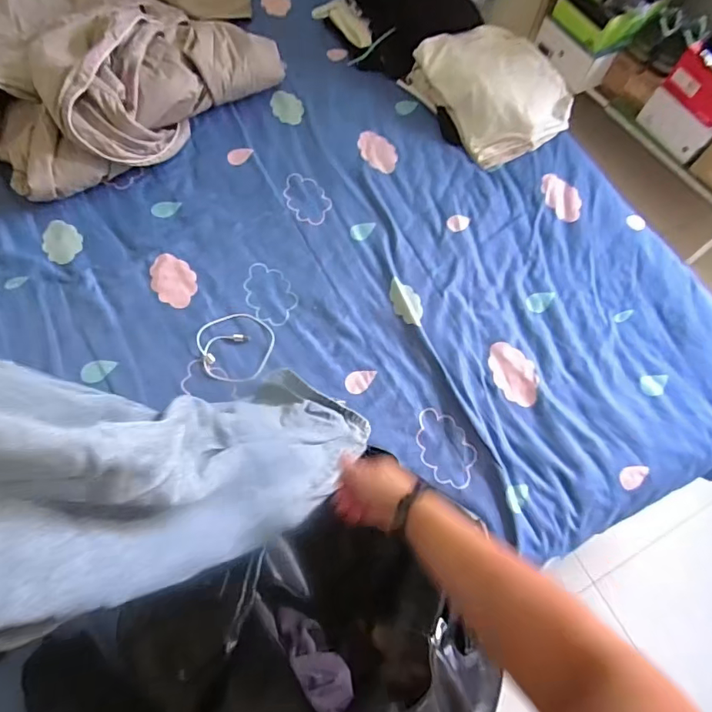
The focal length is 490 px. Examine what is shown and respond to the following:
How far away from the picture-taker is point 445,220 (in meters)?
1.087

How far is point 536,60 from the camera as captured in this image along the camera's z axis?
3.903ft

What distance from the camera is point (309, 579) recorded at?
0.727m

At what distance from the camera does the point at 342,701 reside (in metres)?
0.582

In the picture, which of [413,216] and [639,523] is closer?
[413,216]

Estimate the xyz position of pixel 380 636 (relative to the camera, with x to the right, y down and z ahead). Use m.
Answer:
(0.036, 0.409, 0.711)

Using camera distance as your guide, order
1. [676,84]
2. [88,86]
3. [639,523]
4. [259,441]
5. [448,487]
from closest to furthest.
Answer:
[259,441]
[448,487]
[88,86]
[676,84]
[639,523]

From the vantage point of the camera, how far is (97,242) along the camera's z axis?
3.374ft

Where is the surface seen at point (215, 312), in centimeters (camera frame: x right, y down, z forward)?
(-27.5, -8.6, 95.4)

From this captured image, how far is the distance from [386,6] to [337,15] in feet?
0.558

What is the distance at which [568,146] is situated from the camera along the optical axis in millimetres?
1168

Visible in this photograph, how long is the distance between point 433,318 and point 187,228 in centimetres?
55.9

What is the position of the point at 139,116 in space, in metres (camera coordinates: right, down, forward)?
(-0.472, -0.522, 1.070)

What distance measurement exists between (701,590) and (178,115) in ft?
7.493

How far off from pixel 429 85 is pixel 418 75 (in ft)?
0.134

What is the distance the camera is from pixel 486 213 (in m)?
1.112

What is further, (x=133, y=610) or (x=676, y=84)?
(x=676, y=84)

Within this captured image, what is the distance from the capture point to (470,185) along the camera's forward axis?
1.137 metres

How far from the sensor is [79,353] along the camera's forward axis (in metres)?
0.903

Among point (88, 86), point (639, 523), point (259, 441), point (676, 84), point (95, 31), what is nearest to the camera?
point (259, 441)

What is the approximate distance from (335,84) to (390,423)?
929mm

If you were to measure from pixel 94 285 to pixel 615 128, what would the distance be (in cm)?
199.0
